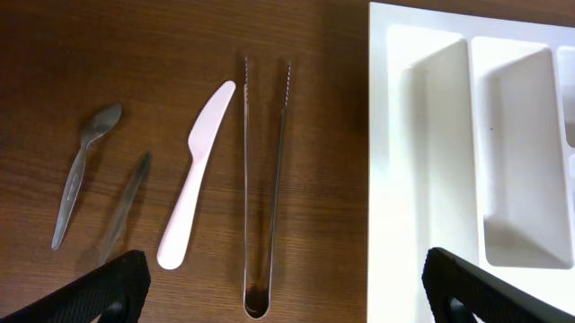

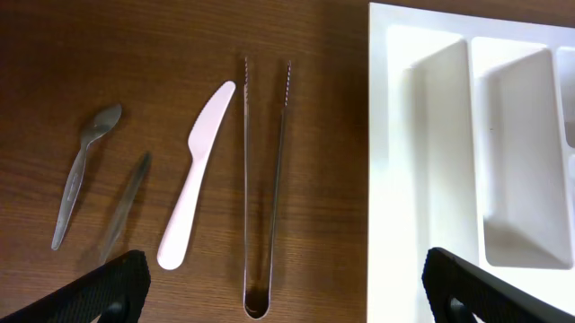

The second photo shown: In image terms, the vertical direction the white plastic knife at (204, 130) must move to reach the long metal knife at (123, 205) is down.
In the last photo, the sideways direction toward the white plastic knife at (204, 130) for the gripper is left.
